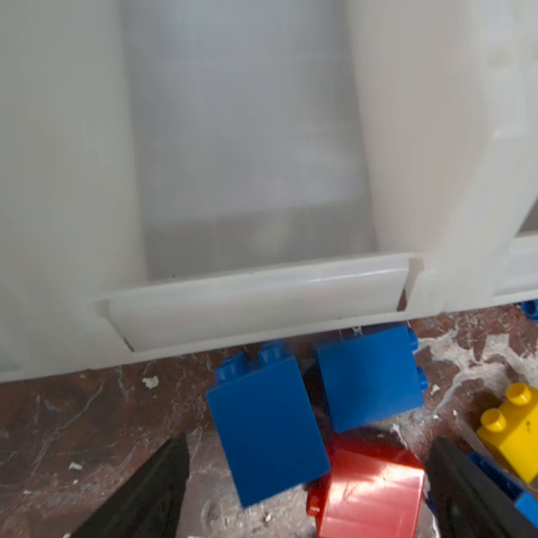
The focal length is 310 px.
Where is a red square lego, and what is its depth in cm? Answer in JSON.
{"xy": [362, 505], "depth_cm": 12.3}
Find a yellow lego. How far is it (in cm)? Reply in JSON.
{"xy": [527, 429], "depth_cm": 13.1}
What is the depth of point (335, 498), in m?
0.123
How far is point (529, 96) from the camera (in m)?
0.067
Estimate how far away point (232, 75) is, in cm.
13.8
